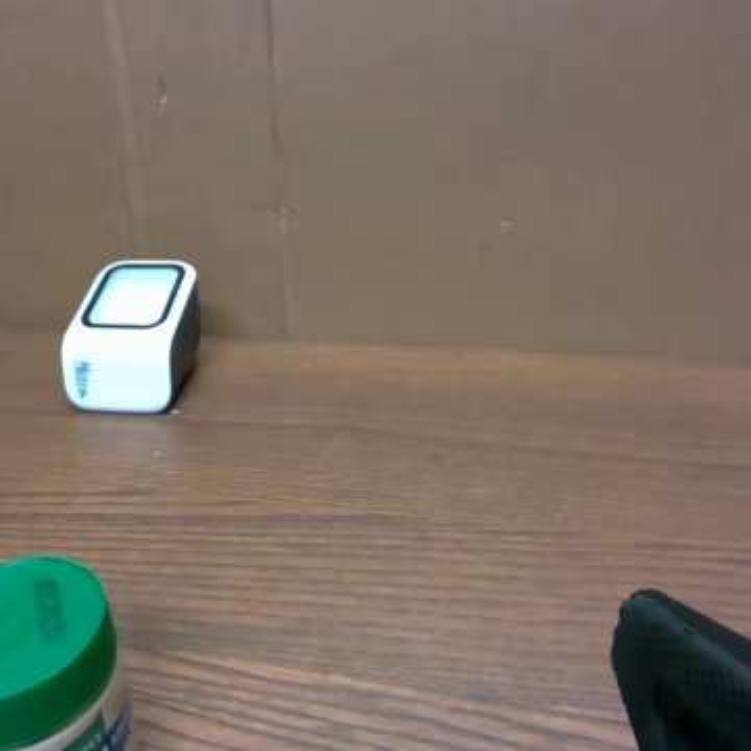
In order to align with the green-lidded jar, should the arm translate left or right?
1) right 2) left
2
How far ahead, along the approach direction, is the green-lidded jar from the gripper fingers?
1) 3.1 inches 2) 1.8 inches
1
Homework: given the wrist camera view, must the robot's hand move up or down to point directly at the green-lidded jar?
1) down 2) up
1
